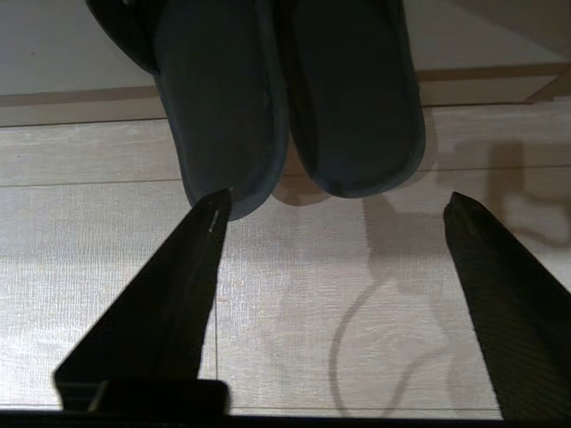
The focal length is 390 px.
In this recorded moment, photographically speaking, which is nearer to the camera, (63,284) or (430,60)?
(430,60)

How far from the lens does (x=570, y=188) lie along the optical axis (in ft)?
0.990

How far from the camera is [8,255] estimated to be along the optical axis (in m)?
0.362

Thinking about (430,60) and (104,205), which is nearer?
(430,60)

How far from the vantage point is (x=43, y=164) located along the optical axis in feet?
1.194

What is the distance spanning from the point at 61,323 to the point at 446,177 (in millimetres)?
358

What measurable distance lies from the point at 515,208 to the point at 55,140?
1.342 ft

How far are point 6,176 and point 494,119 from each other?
0.438m

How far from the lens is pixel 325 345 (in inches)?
12.51

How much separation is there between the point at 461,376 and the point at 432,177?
0.164 m

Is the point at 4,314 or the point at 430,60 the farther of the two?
the point at 4,314

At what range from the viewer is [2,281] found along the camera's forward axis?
36.1 cm

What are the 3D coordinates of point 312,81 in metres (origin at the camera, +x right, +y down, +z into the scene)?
(0.019, -0.089, 0.260)

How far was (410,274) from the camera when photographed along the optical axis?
313 millimetres

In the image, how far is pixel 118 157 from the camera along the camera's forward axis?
0.355 meters

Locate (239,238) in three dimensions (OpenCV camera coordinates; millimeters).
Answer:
(-39, 21, 335)

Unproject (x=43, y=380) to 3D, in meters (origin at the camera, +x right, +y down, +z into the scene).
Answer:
(-0.214, 0.148, 0.348)

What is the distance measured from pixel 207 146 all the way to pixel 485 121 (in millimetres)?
229

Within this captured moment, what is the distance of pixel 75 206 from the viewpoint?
357mm

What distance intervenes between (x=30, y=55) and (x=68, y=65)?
0.104ft

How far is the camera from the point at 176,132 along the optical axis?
0.266 metres
